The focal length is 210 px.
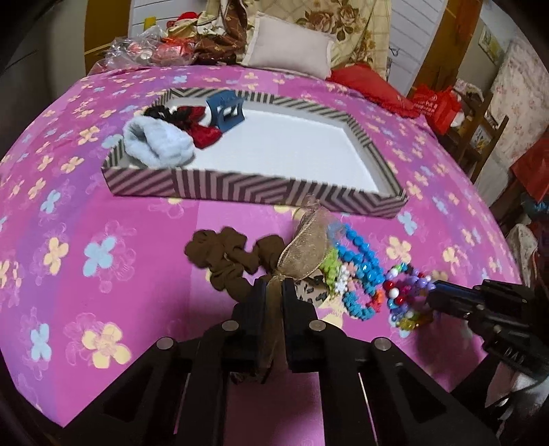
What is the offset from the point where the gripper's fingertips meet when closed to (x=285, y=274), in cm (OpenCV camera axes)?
(0.8, -0.6, 0.9)

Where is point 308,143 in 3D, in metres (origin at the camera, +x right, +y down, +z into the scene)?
(0.050, -0.129, 0.292)

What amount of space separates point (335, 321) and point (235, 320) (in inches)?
3.85

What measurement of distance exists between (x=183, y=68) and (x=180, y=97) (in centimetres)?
39.1

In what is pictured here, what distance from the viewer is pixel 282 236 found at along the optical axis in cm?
18.9

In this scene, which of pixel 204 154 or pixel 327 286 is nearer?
pixel 327 286

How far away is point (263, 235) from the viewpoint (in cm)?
18.5

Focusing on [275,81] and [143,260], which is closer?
[143,260]

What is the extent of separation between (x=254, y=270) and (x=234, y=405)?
10.4 cm

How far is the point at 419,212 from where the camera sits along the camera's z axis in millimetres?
268

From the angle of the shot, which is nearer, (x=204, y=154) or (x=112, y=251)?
(x=112, y=251)

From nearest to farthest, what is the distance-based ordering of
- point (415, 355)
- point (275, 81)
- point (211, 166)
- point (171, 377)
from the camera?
point (171, 377) → point (415, 355) → point (211, 166) → point (275, 81)

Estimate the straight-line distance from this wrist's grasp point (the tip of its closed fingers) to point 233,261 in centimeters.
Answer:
4.2

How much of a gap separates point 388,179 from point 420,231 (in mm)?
85

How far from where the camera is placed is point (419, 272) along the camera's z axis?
0.656 ft

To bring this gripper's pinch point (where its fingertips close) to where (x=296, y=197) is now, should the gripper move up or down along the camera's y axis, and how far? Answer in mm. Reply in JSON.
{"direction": "up", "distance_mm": 66}

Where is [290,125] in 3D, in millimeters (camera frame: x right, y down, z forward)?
(26, -173, 316)

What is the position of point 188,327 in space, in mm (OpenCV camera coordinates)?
(-60, 68, 127)

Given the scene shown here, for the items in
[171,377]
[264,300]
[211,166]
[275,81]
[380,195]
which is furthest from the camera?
[275,81]

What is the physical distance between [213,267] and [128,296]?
73 millimetres

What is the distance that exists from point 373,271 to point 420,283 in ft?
0.18

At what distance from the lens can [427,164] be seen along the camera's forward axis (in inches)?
16.04

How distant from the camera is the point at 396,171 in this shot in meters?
0.32

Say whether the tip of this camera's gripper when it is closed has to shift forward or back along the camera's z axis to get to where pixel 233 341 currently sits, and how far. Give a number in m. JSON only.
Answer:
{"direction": "back", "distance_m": 0.057}

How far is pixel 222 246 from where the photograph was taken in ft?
0.52

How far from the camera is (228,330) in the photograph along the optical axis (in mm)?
76

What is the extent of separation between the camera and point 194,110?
0.26m
